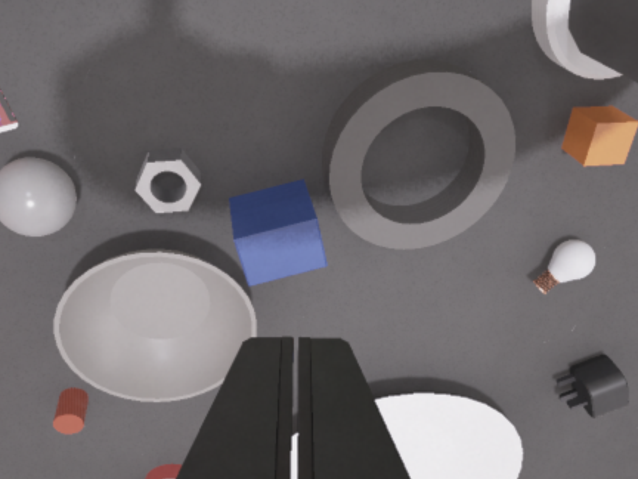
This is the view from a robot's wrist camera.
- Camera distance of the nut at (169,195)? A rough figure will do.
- approximately 35cm
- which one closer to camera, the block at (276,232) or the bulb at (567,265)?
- the block
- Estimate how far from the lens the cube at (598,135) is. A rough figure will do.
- approximately 35cm
